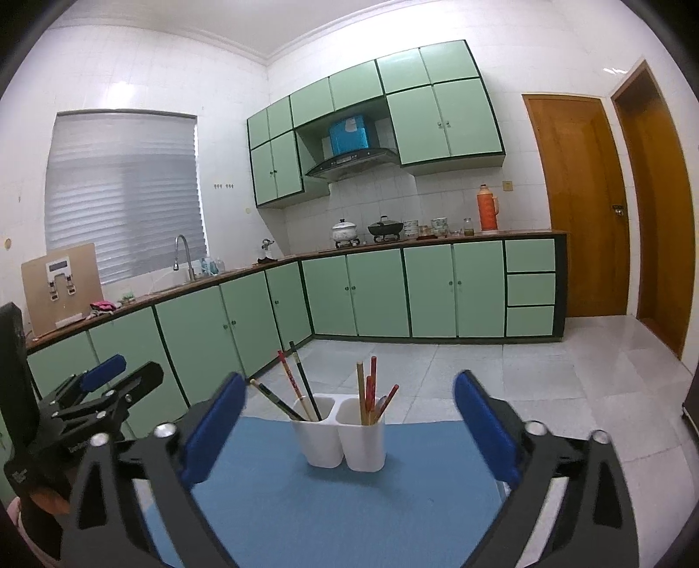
lens-to-point x=461, y=310 distance (meters)	1.77
nearer to lens (point x=449, y=469 / point x=368, y=327)	point x=449, y=469
depth at point x=427, y=123 (meters)	1.59
measured distance point x=280, y=388 to point x=167, y=382 (meters)	0.74
estimated depth of point x=280, y=388 (meters)	1.65
d(point x=427, y=123, point x=449, y=469) (meters)	2.01
point x=425, y=513 z-depth (meters)	0.28
measured depth of point x=167, y=382 (meters)	1.21
